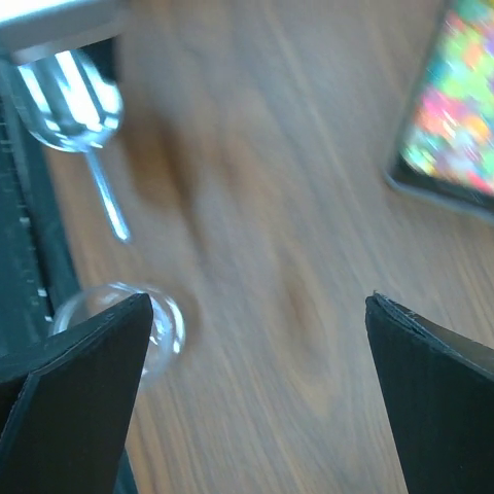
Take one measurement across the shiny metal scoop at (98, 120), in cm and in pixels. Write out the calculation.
True span ≈ 4.9 cm
Edge pixels: (62, 151), (121, 102)
Apparent span = √((121 - 62)² + (151 - 102)²) = 77 px
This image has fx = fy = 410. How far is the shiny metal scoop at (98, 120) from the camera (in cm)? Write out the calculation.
Distance from the camera = focal length · true span / apparent span = 410 · 4.9 / 77 = 26.1 cm
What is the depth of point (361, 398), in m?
0.322
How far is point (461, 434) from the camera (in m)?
0.087
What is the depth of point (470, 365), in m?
0.082
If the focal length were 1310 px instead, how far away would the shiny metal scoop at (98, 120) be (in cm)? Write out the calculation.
Distance from the camera = focal length · true span / apparent span = 1310 · 4.9 / 77 = 83.4 cm
